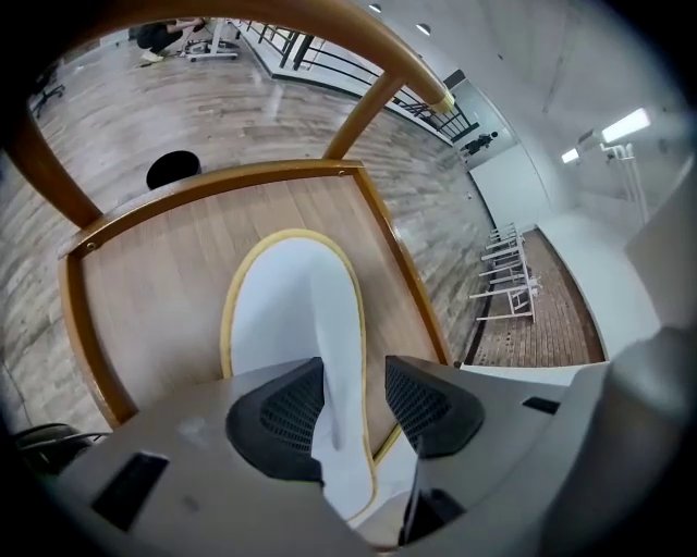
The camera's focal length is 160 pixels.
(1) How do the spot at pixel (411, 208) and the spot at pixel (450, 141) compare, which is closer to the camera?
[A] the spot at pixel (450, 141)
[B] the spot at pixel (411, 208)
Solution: B
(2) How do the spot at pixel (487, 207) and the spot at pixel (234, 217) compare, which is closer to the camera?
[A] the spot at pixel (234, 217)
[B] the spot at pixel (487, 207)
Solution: A
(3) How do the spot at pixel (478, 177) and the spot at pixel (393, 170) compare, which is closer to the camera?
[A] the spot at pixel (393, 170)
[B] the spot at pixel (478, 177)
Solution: A
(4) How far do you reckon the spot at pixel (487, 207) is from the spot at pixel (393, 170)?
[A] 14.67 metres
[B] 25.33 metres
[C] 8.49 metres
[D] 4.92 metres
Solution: D
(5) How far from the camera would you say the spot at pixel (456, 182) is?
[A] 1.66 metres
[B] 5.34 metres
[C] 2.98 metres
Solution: C
